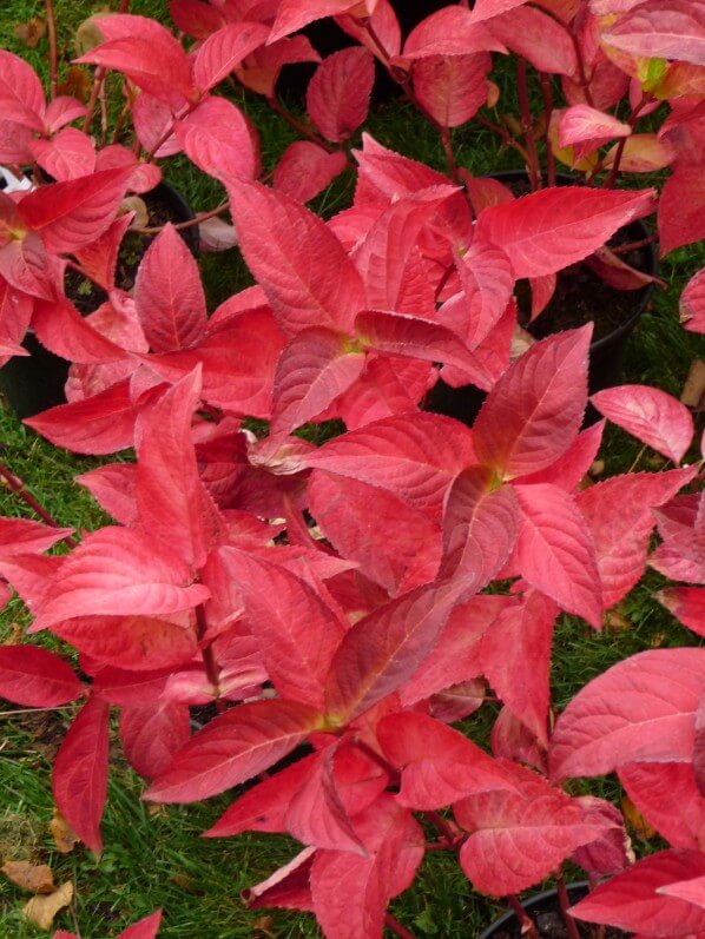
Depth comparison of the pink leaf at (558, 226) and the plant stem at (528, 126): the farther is the plant stem.
